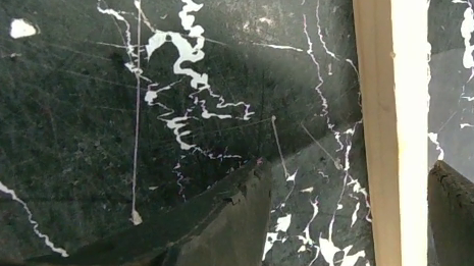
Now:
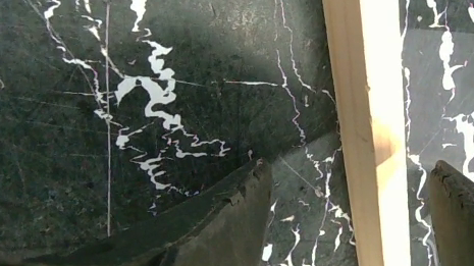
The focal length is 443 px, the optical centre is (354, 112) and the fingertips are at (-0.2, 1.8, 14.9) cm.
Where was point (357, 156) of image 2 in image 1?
[378, 128]
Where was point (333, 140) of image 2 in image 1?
[355, 112]
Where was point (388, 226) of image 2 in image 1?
[406, 201]
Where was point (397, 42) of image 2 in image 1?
[422, 9]
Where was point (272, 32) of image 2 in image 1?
out of view
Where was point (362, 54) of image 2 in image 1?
[388, 19]
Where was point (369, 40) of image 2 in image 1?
[396, 4]
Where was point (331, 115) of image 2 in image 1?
[354, 86]
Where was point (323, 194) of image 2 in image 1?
[342, 166]
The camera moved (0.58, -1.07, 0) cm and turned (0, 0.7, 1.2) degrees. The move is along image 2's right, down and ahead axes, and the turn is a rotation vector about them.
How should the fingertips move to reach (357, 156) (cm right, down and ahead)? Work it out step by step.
Match in image 1: (378, 128)
Lens distortion: small
With the camera's turn undone = (378, 128) rotated by (0, -0.7, -1.2) degrees = (373, 128)
Parallax in y = 128 - 156 = -28 px
Pixels from centre = 128 - 112 = 16 px
Depth = (focal length · move down - pixels from centre · move ahead) / parallax = (443 · (-1.07) - 16 · 0) / (-28) = (-474.01 - 0) / (-28) = -474.01 / (-28) = 16.9 cm
Right of the camera = (x - centre x) · depth / focal length = (357 - 354) · 16.9 / 443 = 0.1 cm
Down from the camera = (y - centre y) · depth / focal length = (156 - 112) · 16.9 / 443 = 1.7 cm
From the fingertips = (right, down, depth) - fingertips = (0.1, 1.7, 16.9) - (-0.2, 1.8, 14.9) = (0.3, -0.1, 2.0) cm
Would closing now pinch that exact spot? maybe
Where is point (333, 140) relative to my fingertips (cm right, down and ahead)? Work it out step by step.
Match in image 1: (355, 112)
Lens distortion: small
With the camera's turn undone = (355, 112) rotated by (0, -0.7, -1.2) degrees = (350, 112)
Parallax in y = 112 - 140 = -28 px
Pixels from centre = 112 - 112 = 0 px
Depth = (focal length · move down - pixels from centre · move ahead) / parallax = (443 · (-1.07) - 0 · 0) / (-28) = (-474.01 - 0) / (-28) = -474.01 / (-28) = 16.9 cm
Right of the camera = (x - centre x) · depth / focal length = (333 - 354) · 16.9 / 443 = -0.8 cm
Down from the camera = (y - centre y) · depth / focal length = (140 - 112) · 16.9 / 443 = 1.1 cm
From the fingertips = (right, down, depth) - fingertips = (-0.8, 1.1, 16.9) - (-0.2, 1.8, 14.9) = (-0.6, -0.7, 2.0) cm
Would closing now pinch that exact spot? no
